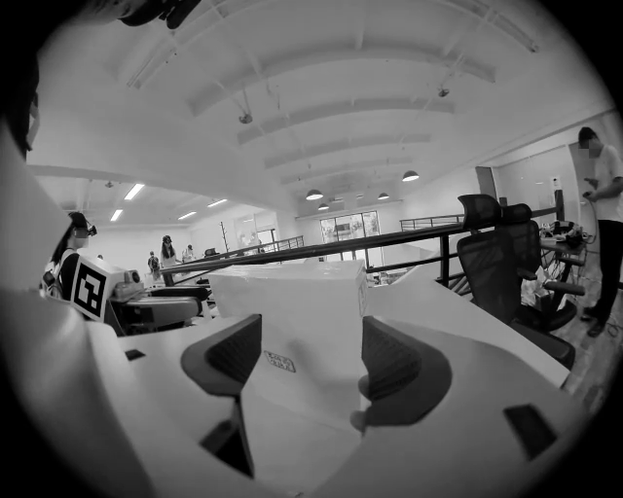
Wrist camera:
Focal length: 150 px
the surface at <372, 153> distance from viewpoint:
439 cm
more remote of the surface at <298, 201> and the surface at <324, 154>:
the surface at <298, 201>
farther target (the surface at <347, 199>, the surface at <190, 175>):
the surface at <347, 199>
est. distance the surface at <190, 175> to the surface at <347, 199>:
593 cm
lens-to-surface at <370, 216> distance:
654 cm
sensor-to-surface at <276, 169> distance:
464 cm
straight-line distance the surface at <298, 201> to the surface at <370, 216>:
350 cm
